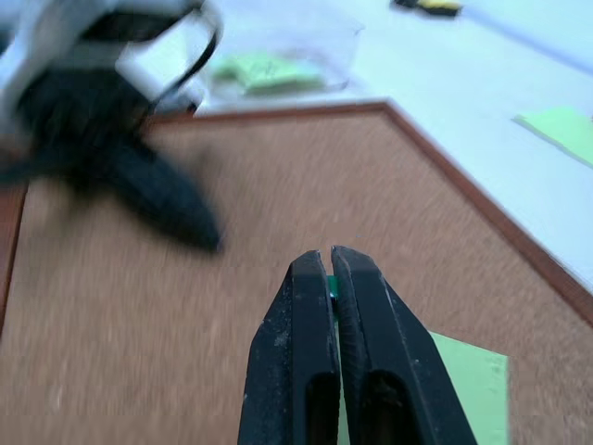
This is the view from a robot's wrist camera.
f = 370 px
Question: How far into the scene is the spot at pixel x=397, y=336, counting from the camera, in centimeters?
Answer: The camera is 6.5 centimeters from the spot at pixel x=397, y=336.

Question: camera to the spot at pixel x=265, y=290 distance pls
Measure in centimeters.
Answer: About 17.1 centimeters.

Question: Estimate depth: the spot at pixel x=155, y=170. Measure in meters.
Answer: It's roughly 0.180 meters from the lens.

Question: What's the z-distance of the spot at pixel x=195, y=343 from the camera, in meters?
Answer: 0.148 meters from the camera.

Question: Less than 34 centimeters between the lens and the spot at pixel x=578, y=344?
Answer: yes

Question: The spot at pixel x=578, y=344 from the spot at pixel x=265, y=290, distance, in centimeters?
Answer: Roughly 15.5 centimeters in a straight line.

